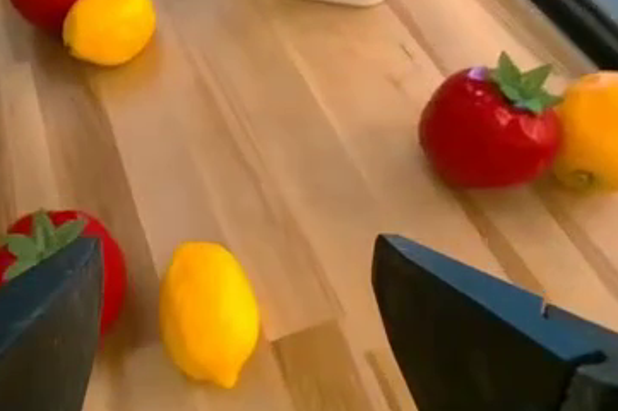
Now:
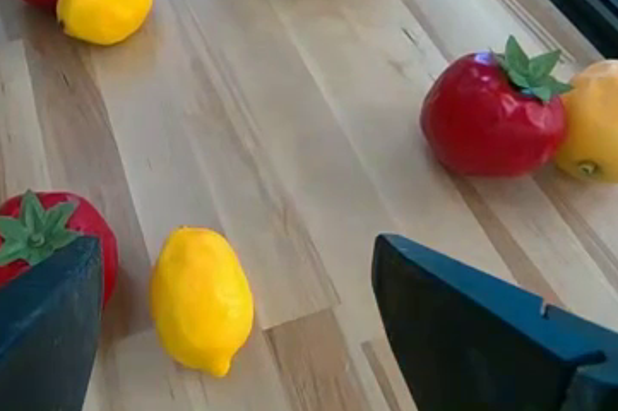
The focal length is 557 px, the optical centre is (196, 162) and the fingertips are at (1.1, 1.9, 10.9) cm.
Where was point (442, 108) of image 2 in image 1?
[439, 122]
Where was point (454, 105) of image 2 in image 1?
[450, 119]
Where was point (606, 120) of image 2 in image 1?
[598, 131]
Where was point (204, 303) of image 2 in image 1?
[210, 315]
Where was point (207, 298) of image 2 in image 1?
[213, 310]
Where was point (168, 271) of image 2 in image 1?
[174, 284]
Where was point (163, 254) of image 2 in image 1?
[169, 268]
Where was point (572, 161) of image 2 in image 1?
[567, 171]
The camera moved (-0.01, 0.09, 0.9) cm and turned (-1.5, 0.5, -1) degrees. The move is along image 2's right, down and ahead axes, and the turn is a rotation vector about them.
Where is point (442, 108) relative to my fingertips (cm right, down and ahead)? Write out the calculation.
Match in image 1: (439, 122)
Lens distortion: small
Corrected for the turn = (439, 122) rotated by (1.5, -0.5, 1) degrees = (435, 112)
Shift in x = 435 - 442 = -7 px, too small to triangulate
Estimated depth: about 29.3 cm
Right of the camera = (x - centre x) * depth / focal length = (442 - 196) * 29.3 / 557 = 12.9 cm
Down from the camera = (y - centre y) * depth / focal length = (108 - 162) * 29.3 / 557 = -2.8 cm
Offset = (right, down, depth) - fingertips = (12.9, -2.8, 29.3) - (1.1, 1.9, 10.9) = (11.8, -4.7, 18.4) cm
Between the fingers? no
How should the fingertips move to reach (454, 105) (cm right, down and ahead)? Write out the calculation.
Match in image 1: (450, 119)
Lens distortion: small
Corrected for the turn = (450, 119) rotated by (1.5, -0.5, 1) degrees = (446, 109)
Shift in x = 446 - 454 = -8 px, too small to triangulate
Estimated depth: about 28.6 cm
Right of the camera = (x - centre x) * depth / focal length = (454 - 196) * 28.6 / 557 = 13.2 cm
Down from the camera = (y - centre y) * depth / focal length = (105 - 162) * 28.6 / 557 = -2.9 cm
Offset = (right, down, depth) - fingertips = (13.2, -2.9, 28.6) - (1.1, 1.9, 10.9) = (12.1, -4.8, 17.7) cm
Between the fingers? no
